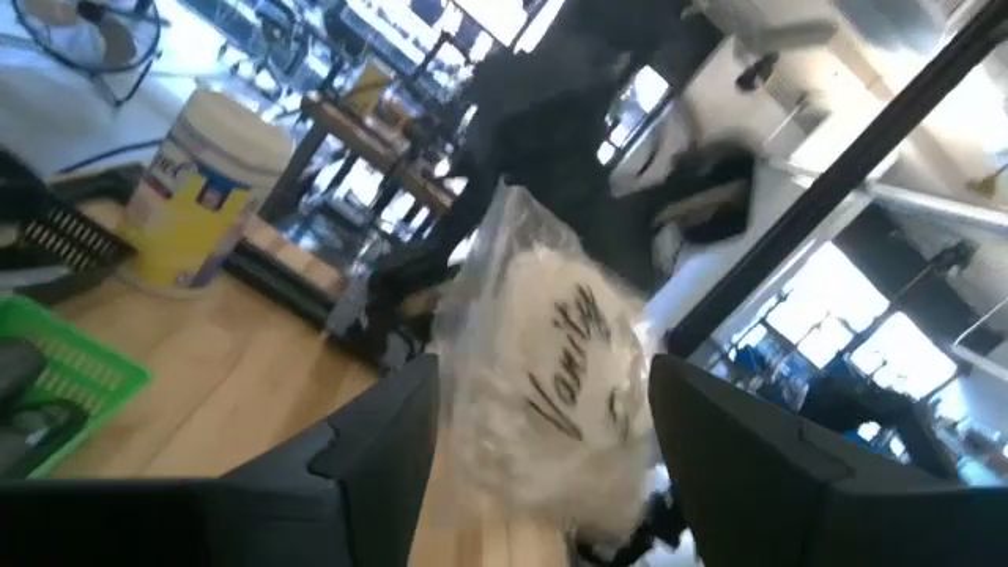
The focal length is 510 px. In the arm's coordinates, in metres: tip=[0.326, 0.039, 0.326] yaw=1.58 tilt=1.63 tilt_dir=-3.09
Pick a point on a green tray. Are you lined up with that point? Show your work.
Green tray: at (92, 377)
Spot straight below the gripper: below the image
Offset right in the image: about -0.188 m
Offset up in the image: about 0.249 m
Image right, in the arm's axes = (cos(yaw), sin(yaw)) = (cos(1.58), sin(1.58)) = (-0.009, 1.000)
Image up, in the arm's axes = (-sin(yaw), cos(yaw)) = (-1.000, -0.009)
Move = offset right * image right + offset up * image up = -0.188 * (-0.009, 1.000) + 0.249 * (-1.000, -0.009) = (-0.247, -0.190) m
New position = tip + move = (0.326, 0.039) + (-0.247, -0.190) = (0.079, -0.151) m
Length of the move = sqrt((-0.247)^2 + (-0.190)^2) = 0.312 m
Lined up (within 0.02 m)? 0.312 >= 0.02, so no
